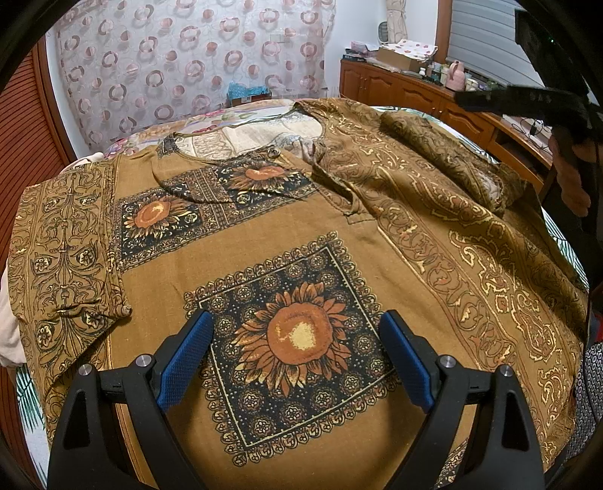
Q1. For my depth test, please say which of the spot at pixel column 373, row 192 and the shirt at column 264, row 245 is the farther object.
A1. Probably the spot at pixel column 373, row 192.

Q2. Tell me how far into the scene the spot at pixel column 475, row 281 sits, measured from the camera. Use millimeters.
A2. About 141 millimeters.

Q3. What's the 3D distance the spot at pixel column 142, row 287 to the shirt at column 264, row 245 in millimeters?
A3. 91 millimeters or so.

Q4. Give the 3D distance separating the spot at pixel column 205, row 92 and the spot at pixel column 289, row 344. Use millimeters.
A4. My estimate is 1937 millimeters.

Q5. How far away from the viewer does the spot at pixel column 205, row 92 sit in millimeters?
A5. I'd estimate 1387 millimeters.

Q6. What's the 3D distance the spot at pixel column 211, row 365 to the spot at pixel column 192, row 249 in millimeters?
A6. They're about 82 millimeters apart.

